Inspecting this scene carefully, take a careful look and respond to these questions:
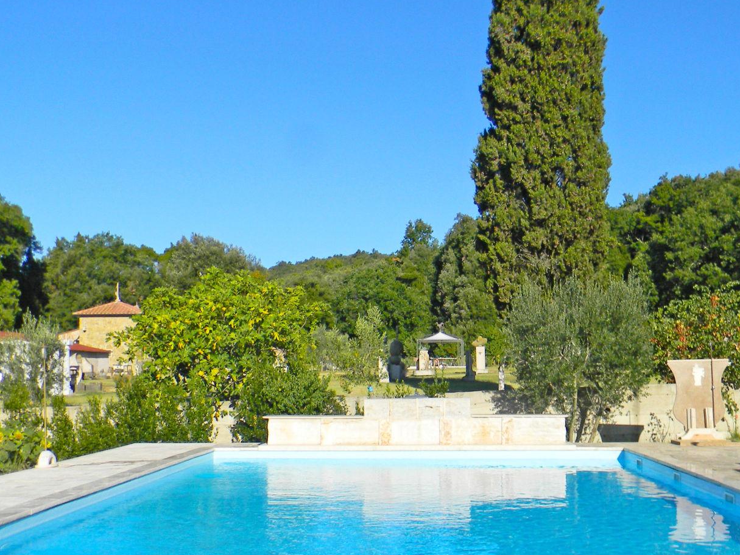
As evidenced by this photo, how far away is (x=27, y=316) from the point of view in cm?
2124

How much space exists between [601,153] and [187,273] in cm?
3407

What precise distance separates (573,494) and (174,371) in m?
9.09

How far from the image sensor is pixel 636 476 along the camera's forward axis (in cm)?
1243

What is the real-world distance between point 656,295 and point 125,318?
34218mm

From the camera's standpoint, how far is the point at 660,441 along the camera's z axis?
1603 centimetres

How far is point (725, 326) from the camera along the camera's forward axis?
16565 millimetres

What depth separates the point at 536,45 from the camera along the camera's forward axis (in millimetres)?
21536

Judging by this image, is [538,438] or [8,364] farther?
[8,364]

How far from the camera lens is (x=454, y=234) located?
4770 centimetres

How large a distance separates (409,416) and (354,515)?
5.67m

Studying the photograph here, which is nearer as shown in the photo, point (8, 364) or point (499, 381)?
point (8, 364)

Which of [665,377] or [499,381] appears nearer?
[665,377]

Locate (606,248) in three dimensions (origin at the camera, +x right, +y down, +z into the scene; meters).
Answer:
(6.24, -0.74, 21.34)

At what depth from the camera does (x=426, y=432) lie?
1490cm

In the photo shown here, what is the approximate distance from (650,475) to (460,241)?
114ft

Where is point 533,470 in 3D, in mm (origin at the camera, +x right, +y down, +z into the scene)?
(2681, 3171, 13028)

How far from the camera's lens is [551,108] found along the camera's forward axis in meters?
21.2

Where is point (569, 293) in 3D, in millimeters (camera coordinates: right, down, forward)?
(4095, 348, 16519)

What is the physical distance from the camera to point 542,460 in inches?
545

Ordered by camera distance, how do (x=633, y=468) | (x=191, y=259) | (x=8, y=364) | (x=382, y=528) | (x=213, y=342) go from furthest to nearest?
(x=191, y=259), (x=8, y=364), (x=213, y=342), (x=633, y=468), (x=382, y=528)

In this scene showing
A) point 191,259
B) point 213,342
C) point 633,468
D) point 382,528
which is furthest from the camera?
point 191,259

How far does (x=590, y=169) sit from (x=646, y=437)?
7726 millimetres
